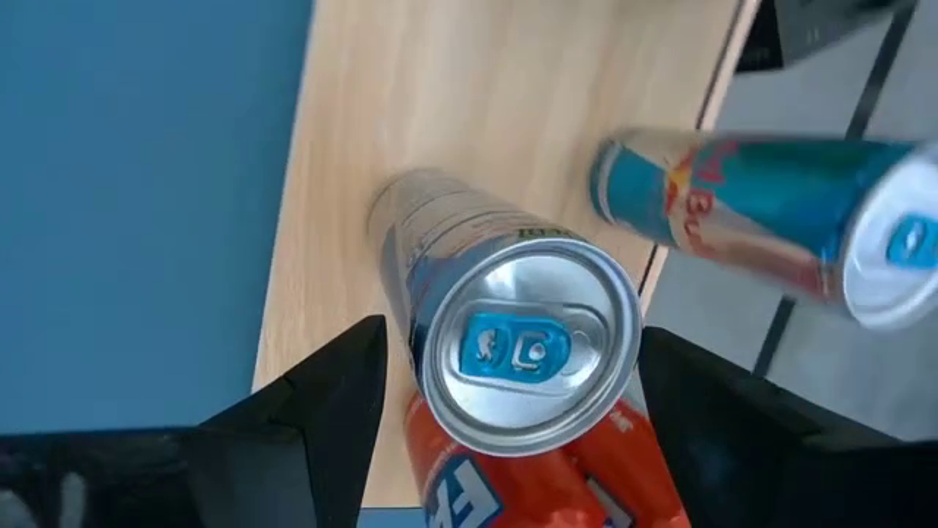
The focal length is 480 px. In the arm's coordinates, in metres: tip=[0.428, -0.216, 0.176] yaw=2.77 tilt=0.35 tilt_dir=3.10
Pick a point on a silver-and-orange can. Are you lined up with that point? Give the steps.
Silver-and-orange can: at (526, 345)
Spot straight below the gripper: (520, 346)
Gap right in the picture ≈ -0.001 m
Gap up in the picture ≈ 0.004 m
Picture right, in the arm's axes = (cos(yaw), sin(yaw)) = (cos(2.77), sin(2.77)) = (-0.932, 0.363)
Picture up, in the arm's axes = (-sin(yaw), cos(yaw)) = (-0.363, -0.932)
Move = gap right × picture right + gap up × picture up = -0.001 × (-0.932, 0.363) + 0.004 × (-0.363, -0.932) = (-0.001, -0.004) m
Goal = tip + move = (0.428, -0.216) + (-0.001, -0.004) = (0.427, -0.220) m
Distance to move = √((-0.001)² + (-0.004)²) = 0.004 m
Lined up (within 0.02 m)? 0.004 < 0.02, so yes
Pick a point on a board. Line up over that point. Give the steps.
Board: at (440, 101)
Spot straight below the gripper: (520, 346)
Gap right in the picture ≈ 0.015 m (measured parallel to the ground, though from here the point appears left of the landing spot)
Gap up in the picture ≈ 0.064 m
Picture right, in the arm's axes = (cos(yaw), sin(yaw)) = (cos(2.77), sin(2.77)) = (-0.932, 0.363)
Picture up, in the arm's axes = (-sin(yaw), cos(yaw)) = (-0.363, -0.932)
Move = gap right × picture right + gap up × picture up = 0.015 × (-0.932, 0.363) + 0.064 × (-0.363, -0.932) = (-0.037, -0.054) m
Goal = tip + move = (0.428, -0.216) + (-0.037, -0.054) = (0.391, -0.270) m
Distance to move = √((-0.037)² + (-0.054)²) = 0.065 m
Lined up before moving (within 0.02 m)? 0.065 ≥ 0.02, so no
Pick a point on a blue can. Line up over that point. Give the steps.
Blue can: at (748, 198)
Spot straight below the gripper: (520, 346)
Gap right in the picture ≈ 0.090 m
Gap up in the picture ≈ 0.029 m
Picture right, in the arm's axes = (cos(yaw), sin(yaw)) = (cos(2.77), sin(2.77)) = (-0.932, 0.363)
Picture up, in the arm's axes = (-sin(yaw), cos(yaw)) = (-0.363, -0.932)
Move = gap right × picture right + gap up × picture up = 0.090 × (-0.932, 0.363) + 0.029 × (-0.363, -0.932) = (-0.094, 0.006) m
Goal = tip + move = (0.428, -0.216) + (-0.094, 0.006) = (0.334, -0.210) m
Distance to move = √((-0.094)² + 0.006²) = 0.094 m
Lined up before moving (within 0.02 m)? 0.094 ≥ 0.02, so no
